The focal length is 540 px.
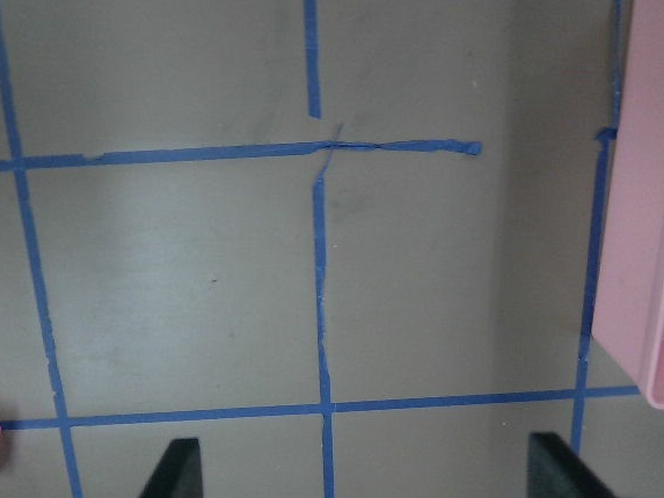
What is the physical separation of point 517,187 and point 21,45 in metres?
0.411

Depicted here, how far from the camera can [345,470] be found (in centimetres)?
51.1

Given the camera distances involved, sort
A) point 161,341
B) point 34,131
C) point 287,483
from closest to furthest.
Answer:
point 34,131, point 161,341, point 287,483

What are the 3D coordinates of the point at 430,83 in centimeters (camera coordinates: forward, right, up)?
(43.1, 7.8, 13.1)

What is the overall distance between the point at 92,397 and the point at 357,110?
346 millimetres

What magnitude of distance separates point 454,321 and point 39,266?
14.26 inches

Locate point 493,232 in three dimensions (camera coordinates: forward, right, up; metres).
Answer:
(0.462, 0.137, 0.014)

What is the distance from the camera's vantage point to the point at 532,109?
0.439 metres

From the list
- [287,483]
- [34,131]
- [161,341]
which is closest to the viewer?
[34,131]

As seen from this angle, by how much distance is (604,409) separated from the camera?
507 mm

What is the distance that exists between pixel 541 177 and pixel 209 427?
0.368 metres

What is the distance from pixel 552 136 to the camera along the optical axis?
0.445 meters

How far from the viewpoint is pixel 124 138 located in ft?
1.412

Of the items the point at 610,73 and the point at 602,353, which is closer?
the point at 610,73

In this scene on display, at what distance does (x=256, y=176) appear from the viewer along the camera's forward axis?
44.2cm

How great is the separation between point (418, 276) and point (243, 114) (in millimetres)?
200

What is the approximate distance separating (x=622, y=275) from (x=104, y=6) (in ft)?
1.499

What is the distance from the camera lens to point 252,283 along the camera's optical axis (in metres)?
0.464

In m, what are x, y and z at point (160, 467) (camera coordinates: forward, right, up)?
(0.127, -0.041, -0.052)

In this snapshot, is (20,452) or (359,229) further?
(20,452)

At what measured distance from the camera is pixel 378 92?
43.1 centimetres

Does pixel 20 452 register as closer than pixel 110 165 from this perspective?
No

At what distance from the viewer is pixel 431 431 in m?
0.505
